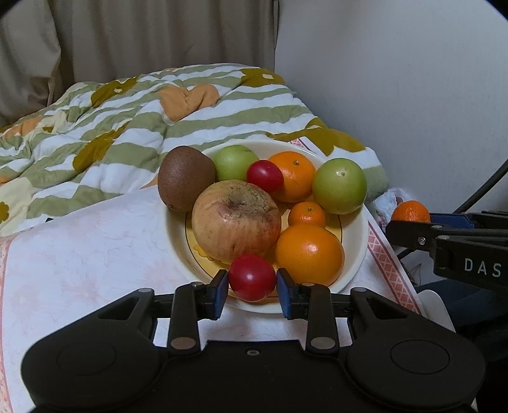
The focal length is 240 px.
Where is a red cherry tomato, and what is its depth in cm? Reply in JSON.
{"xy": [251, 275], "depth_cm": 14.2}
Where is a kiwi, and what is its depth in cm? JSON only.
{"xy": [186, 172], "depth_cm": 19.6}
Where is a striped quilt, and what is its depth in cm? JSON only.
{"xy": [99, 144], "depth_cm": 54.6}
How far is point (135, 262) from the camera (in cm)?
21.0
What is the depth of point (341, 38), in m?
0.619
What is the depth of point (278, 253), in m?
0.181
